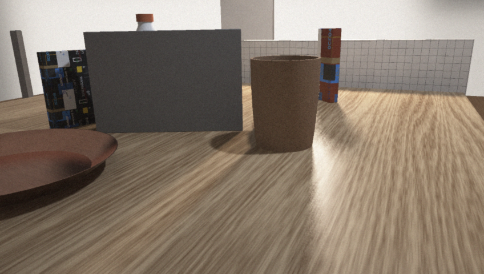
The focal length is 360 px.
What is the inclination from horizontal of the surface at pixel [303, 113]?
86 deg
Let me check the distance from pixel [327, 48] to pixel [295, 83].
364 millimeters
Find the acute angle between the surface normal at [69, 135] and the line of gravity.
36 deg
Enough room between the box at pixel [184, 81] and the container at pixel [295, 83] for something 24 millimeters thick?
yes
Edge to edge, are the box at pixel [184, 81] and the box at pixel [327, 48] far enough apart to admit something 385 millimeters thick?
no
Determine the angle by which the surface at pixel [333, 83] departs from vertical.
0 deg
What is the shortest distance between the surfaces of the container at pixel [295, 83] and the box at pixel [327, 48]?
263 millimeters
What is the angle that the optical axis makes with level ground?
17 deg
